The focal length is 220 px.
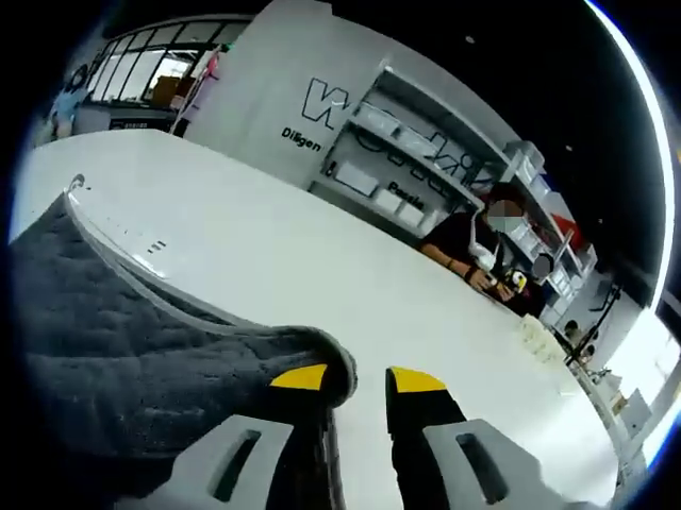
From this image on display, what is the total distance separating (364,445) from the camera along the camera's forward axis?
122 millimetres

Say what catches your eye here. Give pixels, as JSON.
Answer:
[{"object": "dark grey terry towel", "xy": [117, 329]}]

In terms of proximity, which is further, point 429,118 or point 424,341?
point 429,118

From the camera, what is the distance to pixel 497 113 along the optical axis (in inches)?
75.55

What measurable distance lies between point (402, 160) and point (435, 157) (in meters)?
0.405

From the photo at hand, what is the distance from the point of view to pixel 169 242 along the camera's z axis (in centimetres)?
18.0

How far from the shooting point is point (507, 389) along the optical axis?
0.279 m

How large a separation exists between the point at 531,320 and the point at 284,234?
0.872m

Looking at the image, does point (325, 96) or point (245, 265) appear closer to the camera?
point (245, 265)

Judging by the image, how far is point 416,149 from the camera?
187.0cm

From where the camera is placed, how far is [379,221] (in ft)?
7.968

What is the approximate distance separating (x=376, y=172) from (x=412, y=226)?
74.4 centimetres

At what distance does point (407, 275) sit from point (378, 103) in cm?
224.2

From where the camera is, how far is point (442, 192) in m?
2.377

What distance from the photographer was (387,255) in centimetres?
55.5

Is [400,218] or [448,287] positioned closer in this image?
[448,287]

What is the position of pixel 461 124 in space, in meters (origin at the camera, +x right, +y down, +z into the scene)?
(0.996, -1.308, 1.607)

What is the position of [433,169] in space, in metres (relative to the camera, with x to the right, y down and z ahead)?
(0.680, -0.821, 1.702)
